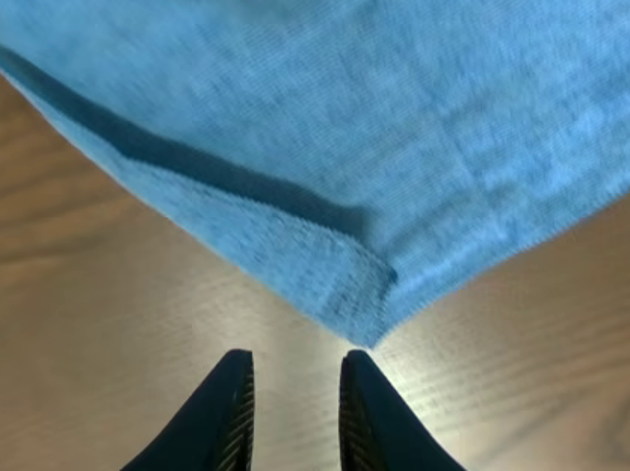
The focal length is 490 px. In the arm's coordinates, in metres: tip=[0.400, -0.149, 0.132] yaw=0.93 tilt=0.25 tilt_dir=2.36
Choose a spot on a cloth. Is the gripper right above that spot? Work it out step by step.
Cloth: at (370, 95)
Where the gripper would land: (281, 219)
Offset right in the image ~ 0.039 m
Offset up in the image ~ 0.053 m
Image right, in the arm's axes = (cos(yaw), sin(yaw)) = (cos(0.93), sin(0.93)) = (0.598, 0.802)
Image up, in the arm's axes = (-sin(yaw), cos(yaw)) = (-0.802, 0.598)
Move = offset right * image right + offset up * image up = 0.039 * (0.598, 0.802) + 0.053 * (-0.802, 0.598) = (-0.019, 0.063) m
New position = tip + move = (0.400, -0.149) + (-0.019, 0.063) = (0.381, -0.086) m
Distance to move = sqrt((-0.019)**2 + 0.063**2) = 0.066 m
Lined up (within 0.02 m)? 0.066 >= 0.02, so no
